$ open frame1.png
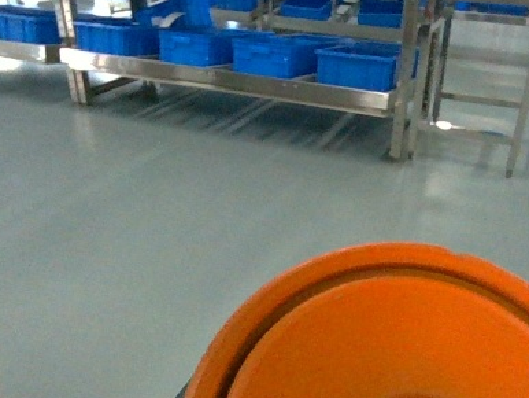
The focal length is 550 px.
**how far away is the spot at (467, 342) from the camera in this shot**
6.9cm

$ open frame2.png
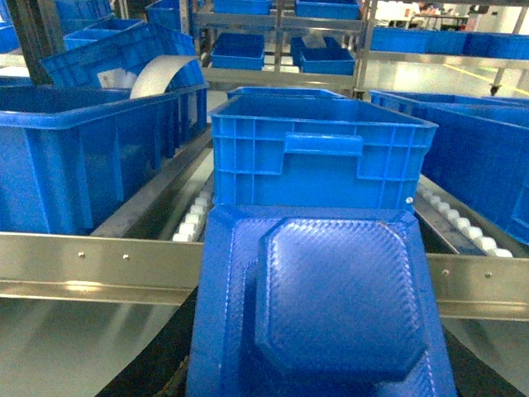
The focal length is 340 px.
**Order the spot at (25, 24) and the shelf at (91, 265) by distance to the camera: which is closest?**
the shelf at (91, 265)

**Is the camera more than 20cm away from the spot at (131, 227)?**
yep

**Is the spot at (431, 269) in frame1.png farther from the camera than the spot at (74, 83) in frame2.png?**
nope

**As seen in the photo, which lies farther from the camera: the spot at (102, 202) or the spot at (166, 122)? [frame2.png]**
the spot at (166, 122)

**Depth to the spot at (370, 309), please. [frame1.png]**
6.9cm

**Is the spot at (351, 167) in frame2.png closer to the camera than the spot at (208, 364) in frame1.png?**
nope

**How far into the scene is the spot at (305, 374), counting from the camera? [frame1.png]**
7.0cm

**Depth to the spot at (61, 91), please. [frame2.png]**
77.8cm

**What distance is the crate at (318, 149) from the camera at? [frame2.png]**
44.1cm

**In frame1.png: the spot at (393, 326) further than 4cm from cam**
yep

